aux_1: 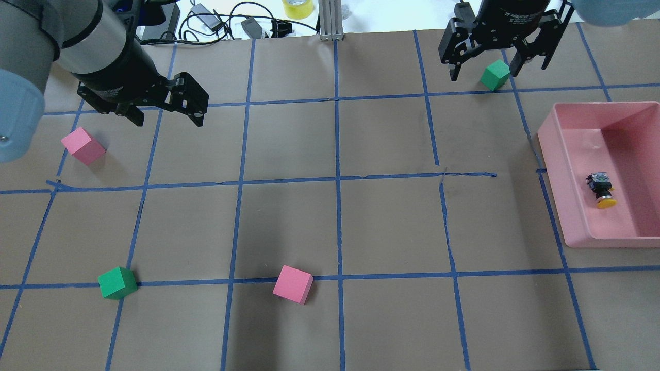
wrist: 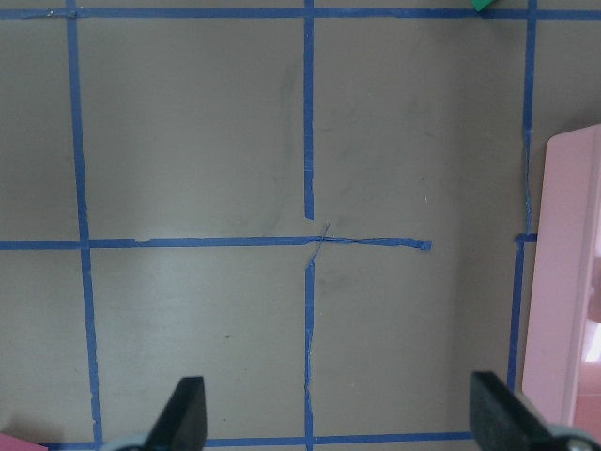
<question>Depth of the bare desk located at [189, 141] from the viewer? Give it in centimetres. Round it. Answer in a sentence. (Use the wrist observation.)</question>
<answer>It's roughly 46 centimeters from the lens.</answer>
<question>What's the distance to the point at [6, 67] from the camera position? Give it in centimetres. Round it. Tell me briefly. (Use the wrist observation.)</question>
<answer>Around 44 centimeters.</answer>
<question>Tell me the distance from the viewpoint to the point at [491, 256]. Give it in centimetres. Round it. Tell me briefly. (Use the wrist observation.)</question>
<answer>48 centimeters.</answer>
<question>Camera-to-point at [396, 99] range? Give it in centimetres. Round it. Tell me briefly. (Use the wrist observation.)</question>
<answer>Roughly 46 centimeters from the viewpoint.</answer>
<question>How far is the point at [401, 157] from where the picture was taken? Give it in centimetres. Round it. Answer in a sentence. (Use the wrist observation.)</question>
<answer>The depth is 47 centimeters.</answer>
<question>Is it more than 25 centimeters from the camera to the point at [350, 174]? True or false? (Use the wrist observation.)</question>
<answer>true</answer>
